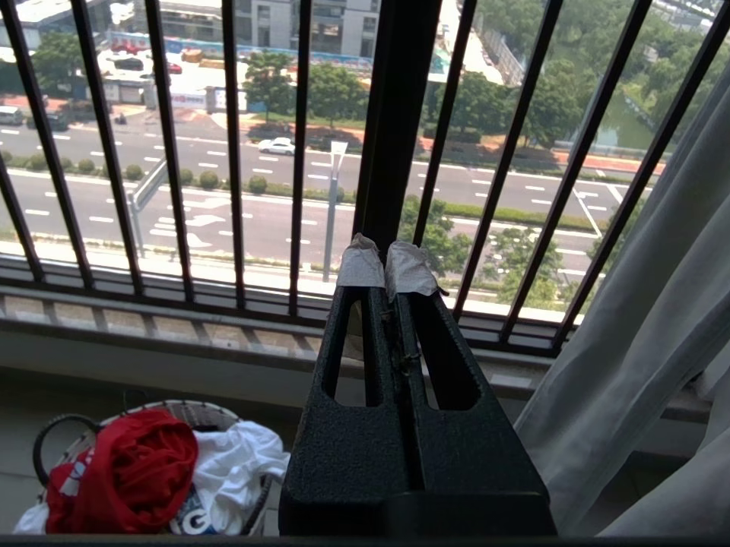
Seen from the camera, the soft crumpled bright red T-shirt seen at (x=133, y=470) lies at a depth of 70.8 cm.
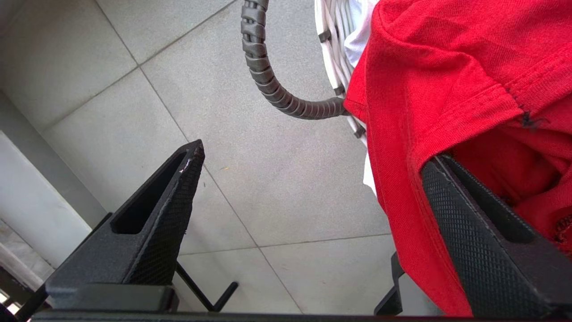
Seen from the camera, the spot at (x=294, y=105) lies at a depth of 18.7 cm.
